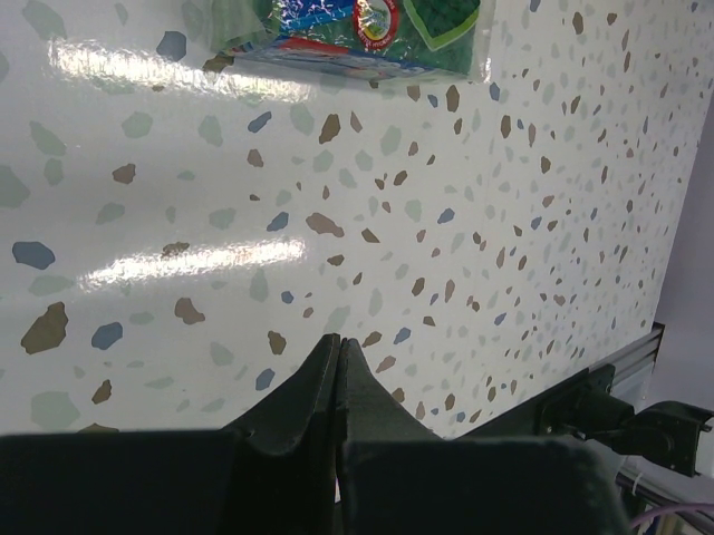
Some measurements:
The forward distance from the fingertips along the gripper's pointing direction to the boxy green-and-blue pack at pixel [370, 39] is 12.6 centimeters.
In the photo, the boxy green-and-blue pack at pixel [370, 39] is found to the right of the gripper.
